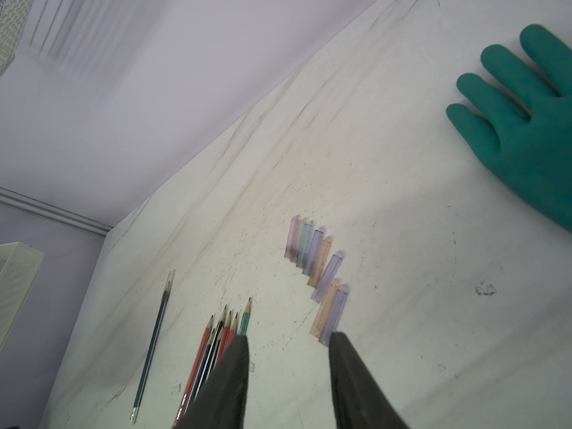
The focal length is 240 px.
[request] From this vantage point, how far off is the spot at (60, 23), in inches? Number only.
[reply] 15.3
[request] I want the one farther from the camera, the spot at (527, 51) or the spot at (490, 332).
[reply] spot at (527, 51)
[request] What is the distance between the spot at (527, 51) and the spot at (60, 23), measured point to point, in inches? Number only.
[reply] 24.6
[request] Camera distance of the spot at (221, 257), in inches? Number only.
[reply] 14.5
[request] Does the spot at (408, 47) or the spot at (172, 199) sit farther from the camera?
[reply] spot at (172, 199)
[request] Tell me the distance from the viewpoint to the spot at (523, 370). [inches] Number only.
[reply] 5.6
[request] how far is it the spot at (221, 257) to the spot at (408, 47)
[inches] Number only.
[reply] 14.2
